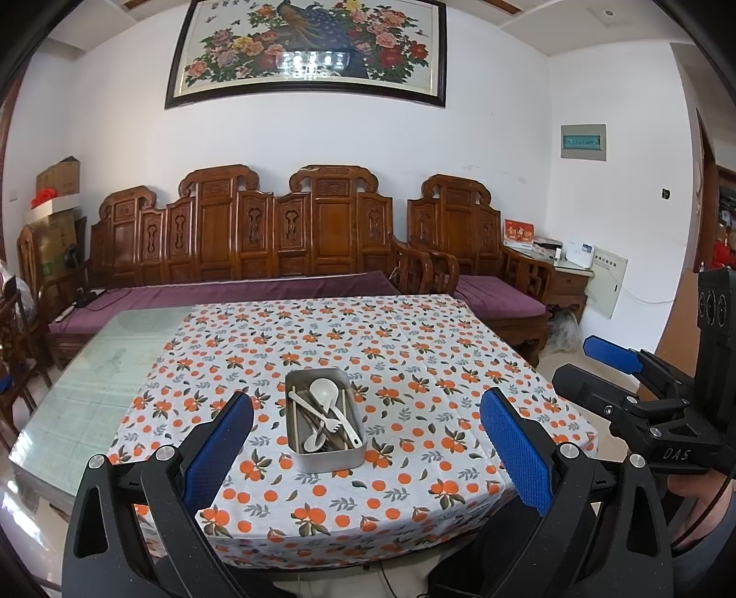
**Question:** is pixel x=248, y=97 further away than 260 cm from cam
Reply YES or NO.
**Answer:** NO

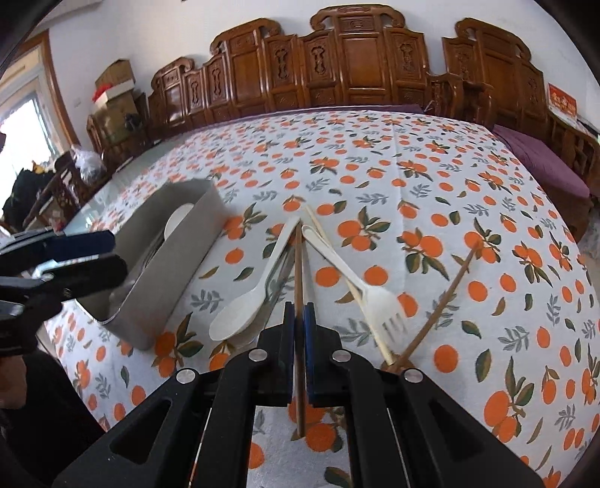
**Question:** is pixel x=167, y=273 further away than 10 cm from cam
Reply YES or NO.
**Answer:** YES

